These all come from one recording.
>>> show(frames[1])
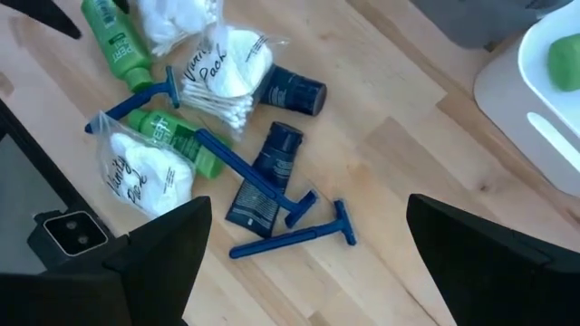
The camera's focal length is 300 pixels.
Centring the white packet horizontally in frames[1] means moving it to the right.
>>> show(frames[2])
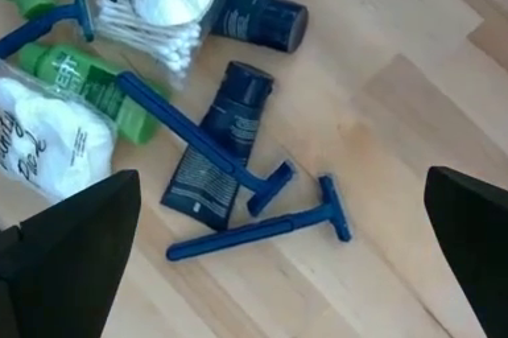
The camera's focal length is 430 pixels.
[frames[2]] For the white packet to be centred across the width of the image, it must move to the right.
